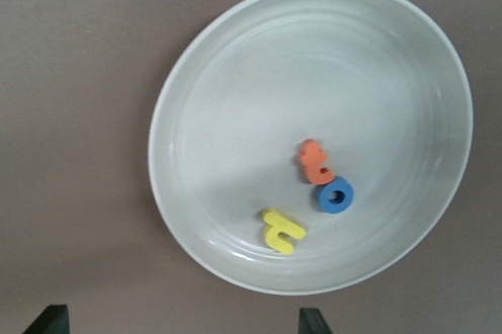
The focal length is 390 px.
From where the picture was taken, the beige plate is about 25cm away.
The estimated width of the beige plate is 20cm.
